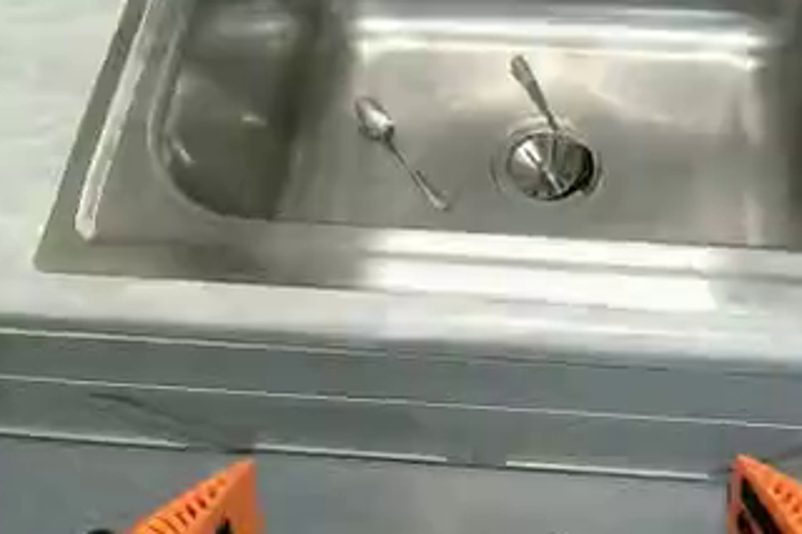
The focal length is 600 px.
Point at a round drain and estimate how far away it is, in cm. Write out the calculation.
Location: (547, 164)
Opposite edges: (507, 153), (596, 180)
Apparent size = √((596 - 507)² + (180 - 153)²) = 93 px
True size ≈ 9.2 cm
Depth = focal length × true size / apparent size = 600 × 9.2 / 93 = 59.4 cm
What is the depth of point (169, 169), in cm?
37.3
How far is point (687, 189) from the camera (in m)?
0.578
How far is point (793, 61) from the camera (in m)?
0.564
